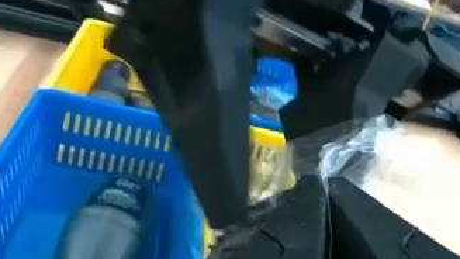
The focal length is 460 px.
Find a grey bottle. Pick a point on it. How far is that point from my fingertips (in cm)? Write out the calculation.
Where the fingertips would meet: at (318, 191), depth: about 10.9 cm
Grey bottle: at (97, 225), depth: about 24.2 cm
Ahead = object depth - fingertip depth = 24.2 - 10.9 = 13.3 cm
Right of the fingertips: about -10.5 cm
Down from the fingertips: about 4.1 cm
Total distance = sqrt(ahead^2 + right^2 + down^2) = sqrt(13.3^2 + (-10.5)^2 + 4.1^2) = 17.4 cm
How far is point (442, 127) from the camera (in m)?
0.658
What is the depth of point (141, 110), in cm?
31.6
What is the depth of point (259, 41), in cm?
17.2
